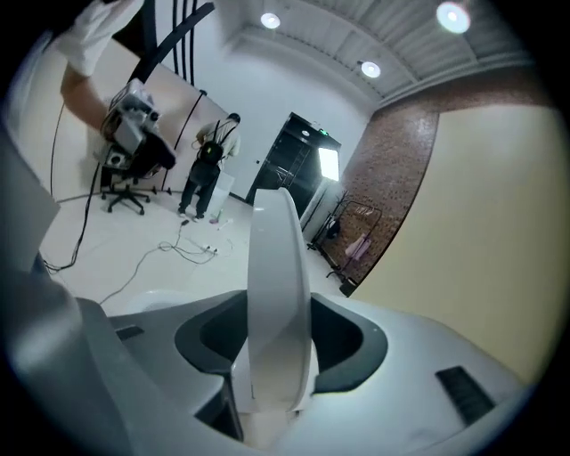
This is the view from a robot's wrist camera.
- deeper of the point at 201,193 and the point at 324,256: The point at 324,256.
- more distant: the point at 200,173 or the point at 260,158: The point at 260,158.
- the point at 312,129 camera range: 3.5 meters.
